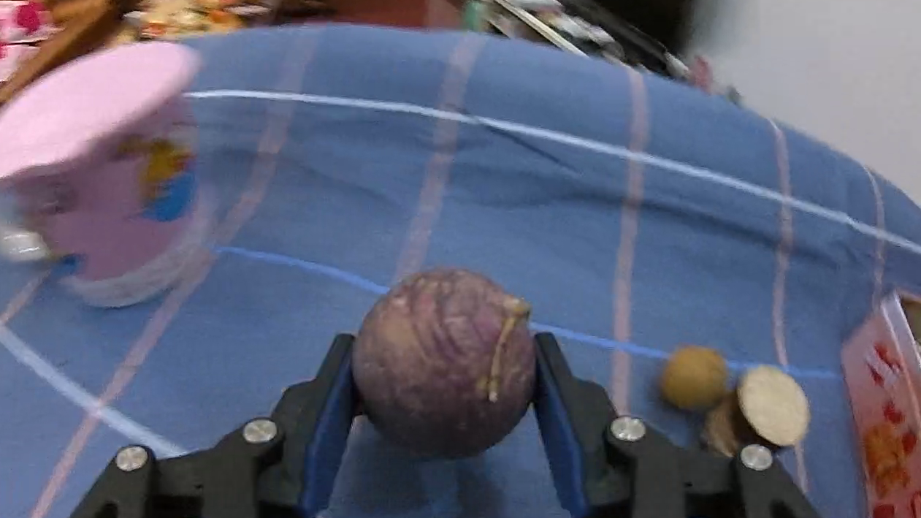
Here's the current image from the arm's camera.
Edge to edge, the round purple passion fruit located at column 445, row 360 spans 42 mm.
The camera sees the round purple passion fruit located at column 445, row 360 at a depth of 89 mm.
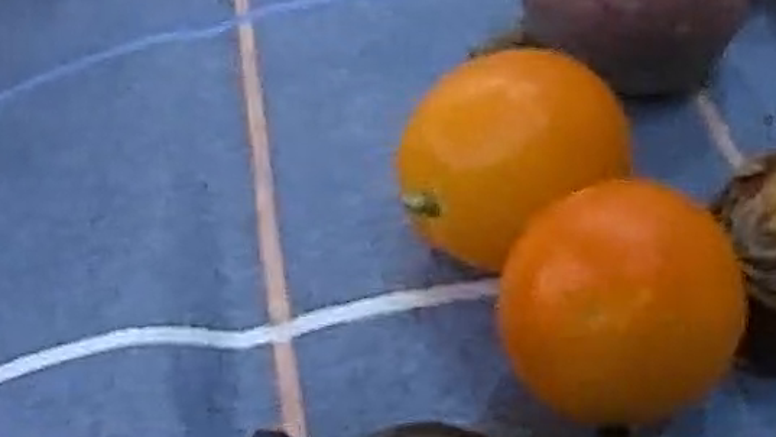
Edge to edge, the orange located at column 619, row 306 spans 33 mm.
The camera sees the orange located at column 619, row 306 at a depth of 105 mm.
